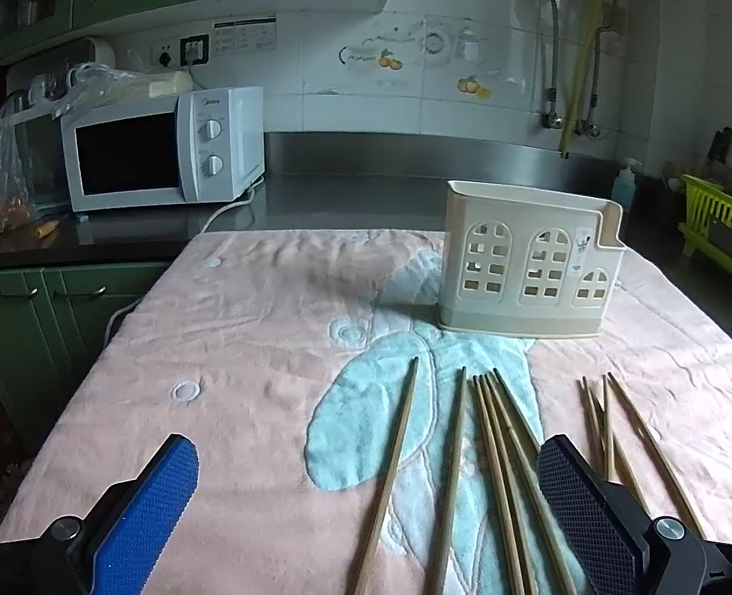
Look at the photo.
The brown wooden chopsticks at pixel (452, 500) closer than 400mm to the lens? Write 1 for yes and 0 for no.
1
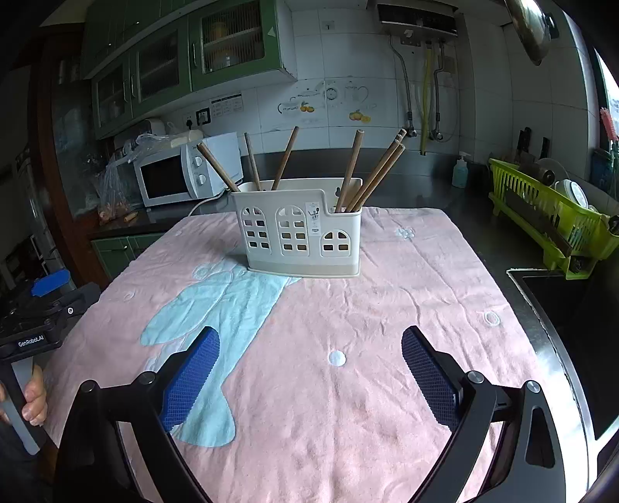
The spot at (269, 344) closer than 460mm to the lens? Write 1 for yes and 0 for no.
1
